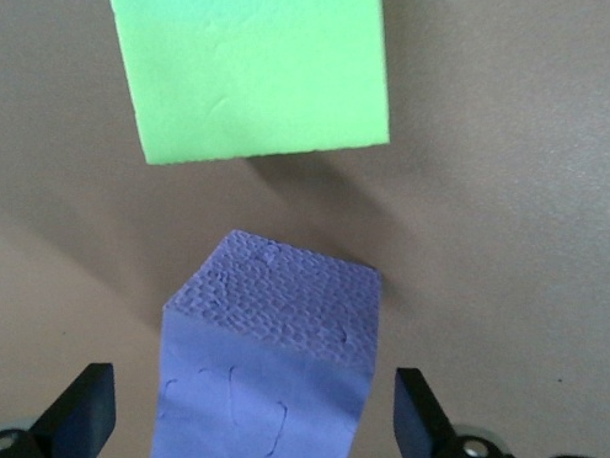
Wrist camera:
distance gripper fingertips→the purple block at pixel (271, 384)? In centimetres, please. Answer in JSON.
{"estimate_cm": 3.6}
